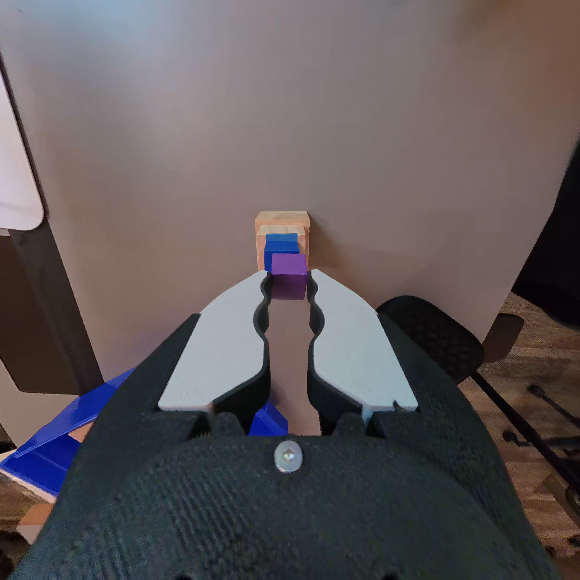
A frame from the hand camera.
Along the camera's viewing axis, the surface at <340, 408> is 6.8 centimeters out.
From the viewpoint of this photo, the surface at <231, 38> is 20.6 centimeters away.
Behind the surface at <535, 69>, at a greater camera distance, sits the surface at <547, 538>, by 204.5 centimeters.
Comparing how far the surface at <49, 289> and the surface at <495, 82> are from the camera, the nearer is the surface at <495, 82>.
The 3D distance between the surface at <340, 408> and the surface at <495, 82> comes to 31.9 centimeters.
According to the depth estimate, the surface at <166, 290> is 31.0 centimeters from the camera.
